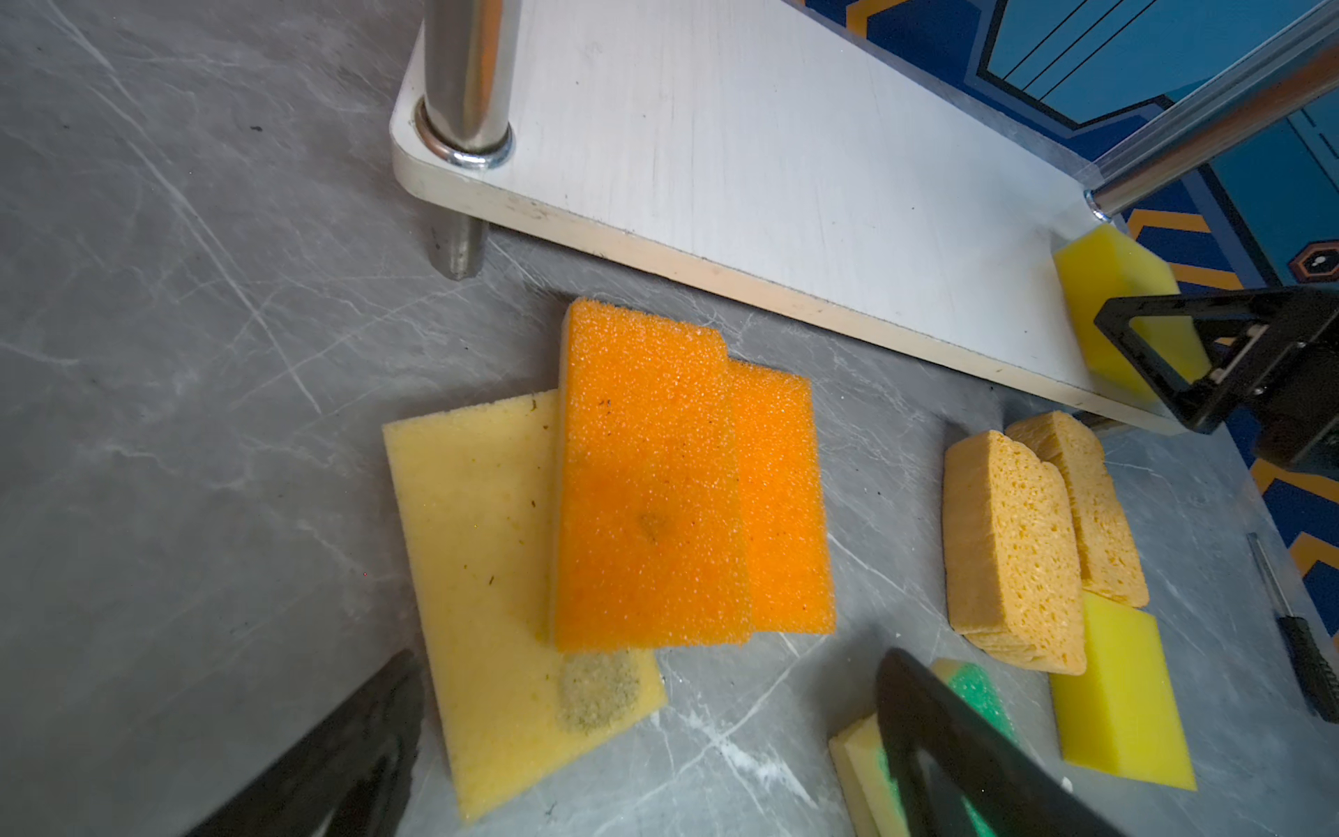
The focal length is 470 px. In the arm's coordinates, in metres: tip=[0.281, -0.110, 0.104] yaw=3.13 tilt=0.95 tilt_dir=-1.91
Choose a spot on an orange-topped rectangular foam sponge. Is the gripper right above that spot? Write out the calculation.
Orange-topped rectangular foam sponge: pixel (648, 559)
Where the gripper would land: (559, 663)
Offset right in the image ≈ 0.024 m
Offset up in the image ≈ 0.029 m
Image right, in the arm's axes = (cos(yaw), sin(yaw)) = (cos(3.13), sin(3.13)) = (-1.000, 0.012)
Image up, in the arm's axes = (-sin(yaw), cos(yaw)) = (-0.012, -1.000)
Move = offset right × image right + offset up × image up = 0.024 × (-1.000, 0.012) + 0.029 × (-0.012, -1.000) = (-0.024, -0.029) m
Target = tip + move = (0.281, -0.110) + (-0.024, -0.029) = (0.257, -0.139) m
Length of the move = √((-0.024)² + (-0.029)²) = 0.038 m
Lined up (within 0.02 m)? 0.038 ≥ 0.02, so no
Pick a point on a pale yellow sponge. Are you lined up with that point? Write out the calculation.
Pale yellow sponge: pixel (1118, 719)
Where the gripper would land: (559, 663)
Offset right in the image ≈ 0.303 m
Offset up in the image ≈ -0.033 m
Image right, in the arm's axes = (cos(yaw), sin(yaw)) = (cos(3.13), sin(3.13)) = (-1.000, 0.012)
Image up, in the arm's axes = (-sin(yaw), cos(yaw)) = (-0.012, -1.000)
Move = offset right × image right + offset up × image up = 0.303 × (-1.000, 0.012) + (-0.033) × (-0.012, -1.000) = (-0.303, 0.037) m
Target = tip + move = (0.281, -0.110) + (-0.303, 0.037) = (-0.022, -0.073) m
Length of the move = √((-0.303)² + 0.037²) = 0.305 m
Lined up (within 0.02 m)? 0.305 ≥ 0.02, so no
